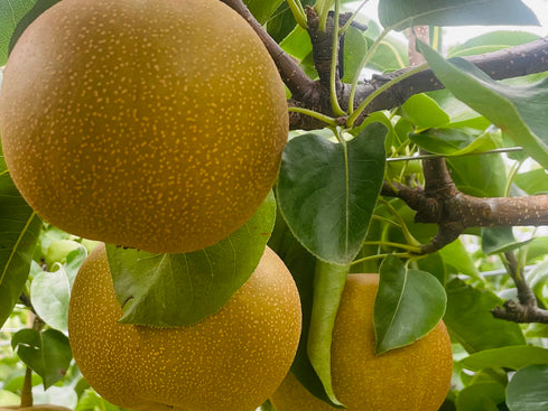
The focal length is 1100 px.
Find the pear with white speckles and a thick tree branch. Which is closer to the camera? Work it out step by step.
Pear with white speckles: pixel (144, 119), depth ≈ 33.6 cm
Thick tree branch: pixel (476, 208), depth ≈ 56.0 cm
Depths: 33.6 < 56.0
Closer: pear with white speckles
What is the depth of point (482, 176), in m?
0.69
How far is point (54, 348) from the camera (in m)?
0.77
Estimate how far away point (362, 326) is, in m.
0.56
